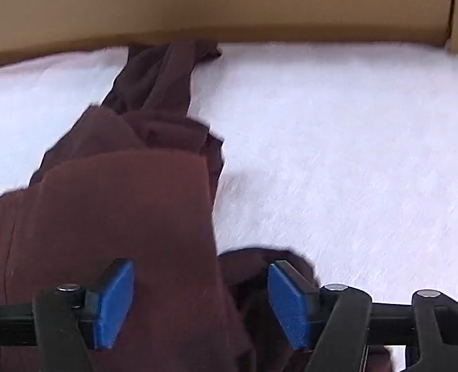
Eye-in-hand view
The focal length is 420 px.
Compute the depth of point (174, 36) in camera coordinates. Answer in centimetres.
I'd say 41.1 centimetres.
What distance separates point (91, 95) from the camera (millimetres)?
Close to 411 millimetres.
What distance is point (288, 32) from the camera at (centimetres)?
Somewhere near 37.3 centimetres.
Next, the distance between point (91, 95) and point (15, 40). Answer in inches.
Looks like 6.3 inches.
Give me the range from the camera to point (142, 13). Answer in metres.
Maybe 0.395 metres.
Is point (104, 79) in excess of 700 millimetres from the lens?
no
